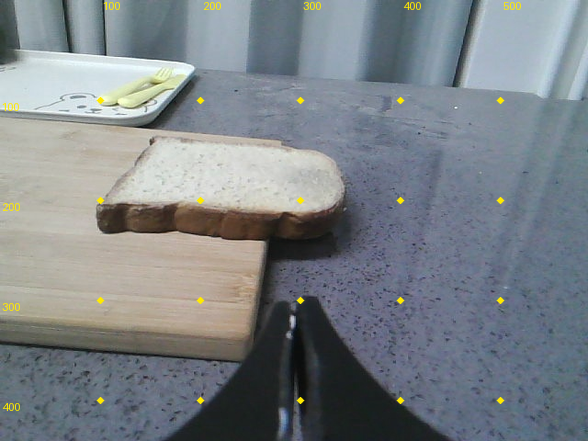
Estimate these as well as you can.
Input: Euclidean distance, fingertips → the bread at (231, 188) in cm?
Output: 17 centimeters.
